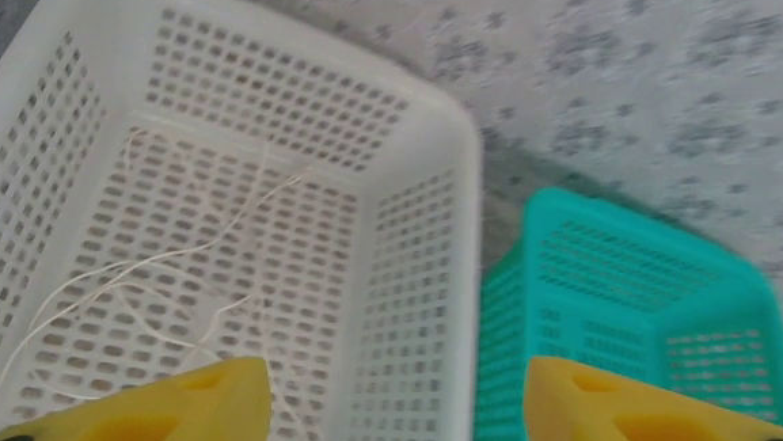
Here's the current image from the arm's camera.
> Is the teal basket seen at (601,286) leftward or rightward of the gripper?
Hmm, right.
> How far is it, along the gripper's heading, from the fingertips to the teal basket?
313 millimetres or so.
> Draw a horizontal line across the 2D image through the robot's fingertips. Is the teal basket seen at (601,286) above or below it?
The teal basket seen at (601,286) appears above the robot's fingertips in the 2D image.
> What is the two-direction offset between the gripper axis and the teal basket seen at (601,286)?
Shift 180 millimetres right and 206 millimetres down.
